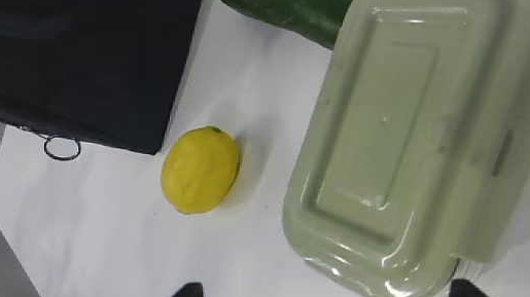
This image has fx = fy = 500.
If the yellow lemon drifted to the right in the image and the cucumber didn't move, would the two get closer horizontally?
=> yes
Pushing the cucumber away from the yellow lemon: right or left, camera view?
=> right
